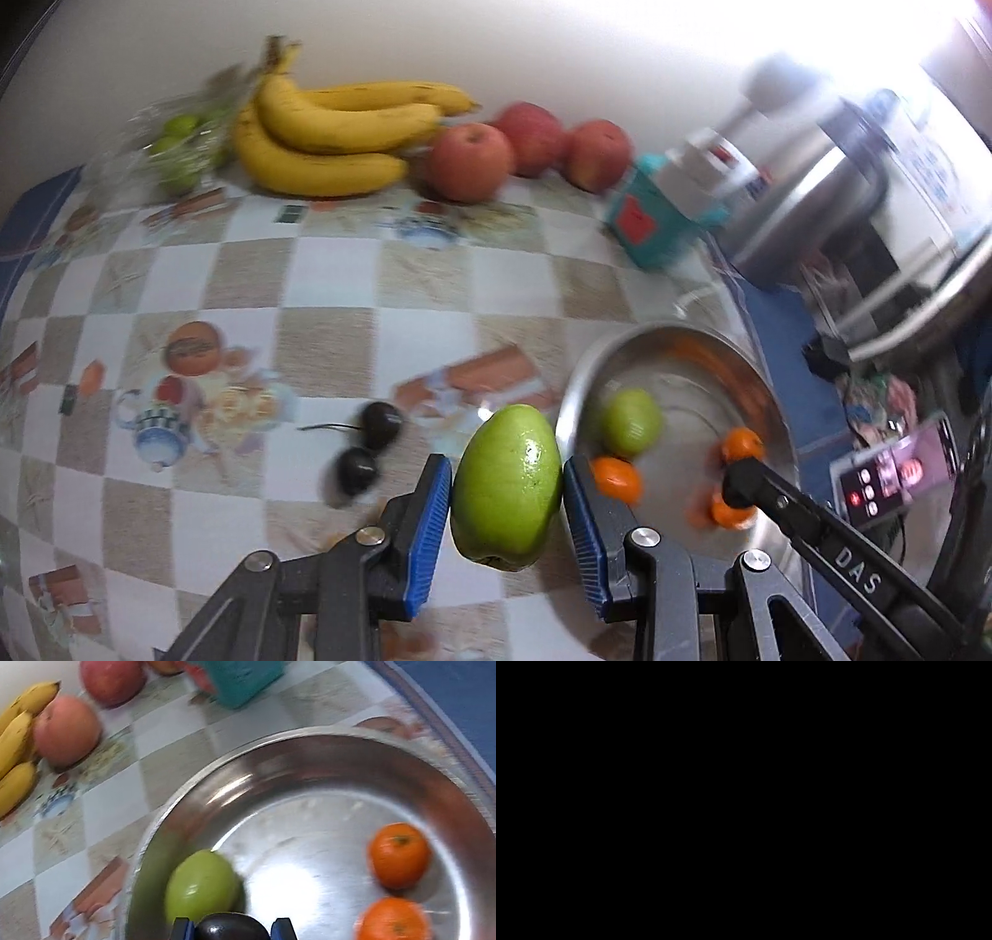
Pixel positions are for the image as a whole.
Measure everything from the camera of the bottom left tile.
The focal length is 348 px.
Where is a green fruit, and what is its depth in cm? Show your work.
Position in the image: (201, 889)
Edges: (164, 897), (239, 875)
Span in pixels = √((239 - 164)² + (897 - 875)²) = 78 px
Actual span ≈ 4.6 cm
Distance from the camera = focal length × actual span / span in pixels = 348 × 4.6 / 78 = 20.5 cm
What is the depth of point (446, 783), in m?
0.17
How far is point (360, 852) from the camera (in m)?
0.20
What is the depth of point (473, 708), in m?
0.21
